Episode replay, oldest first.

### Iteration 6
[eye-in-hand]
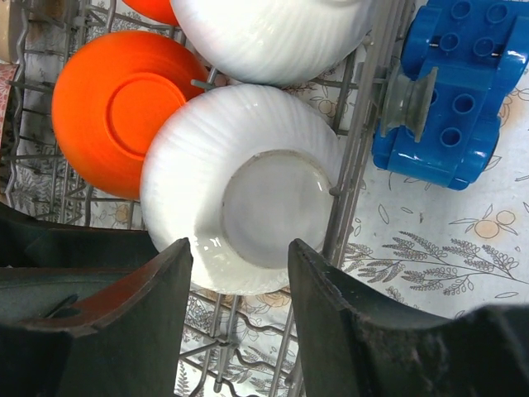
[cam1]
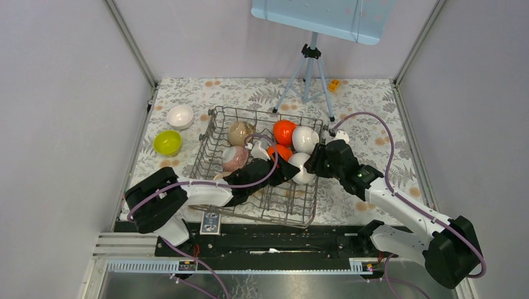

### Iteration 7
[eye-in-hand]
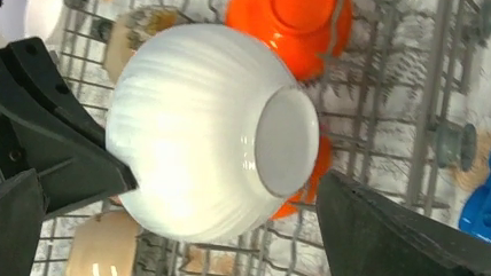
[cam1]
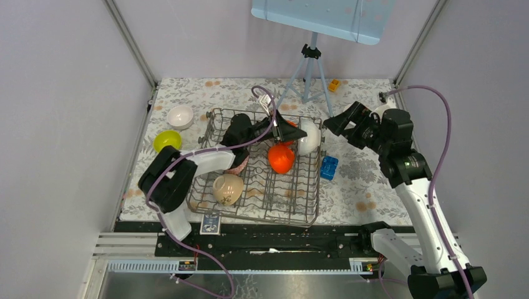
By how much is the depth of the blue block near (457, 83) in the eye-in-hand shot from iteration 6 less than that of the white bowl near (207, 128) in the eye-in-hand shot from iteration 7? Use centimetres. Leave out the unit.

4.3


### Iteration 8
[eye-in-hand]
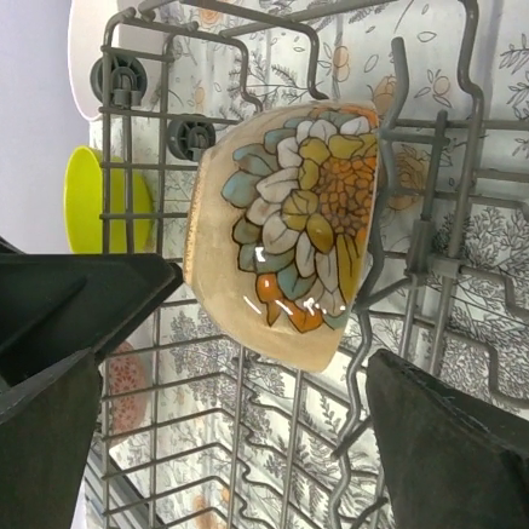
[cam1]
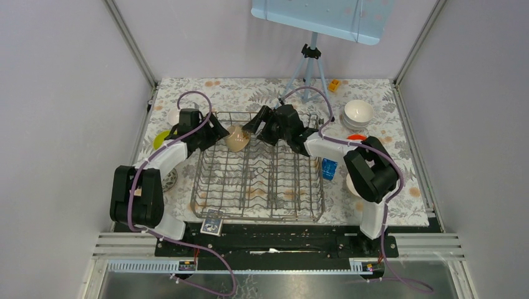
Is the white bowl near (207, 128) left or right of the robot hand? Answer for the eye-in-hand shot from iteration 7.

right

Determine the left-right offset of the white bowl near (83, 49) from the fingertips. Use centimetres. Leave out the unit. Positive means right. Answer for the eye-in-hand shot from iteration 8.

-12.6

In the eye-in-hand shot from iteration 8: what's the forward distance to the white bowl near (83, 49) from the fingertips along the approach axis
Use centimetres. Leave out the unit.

35.6

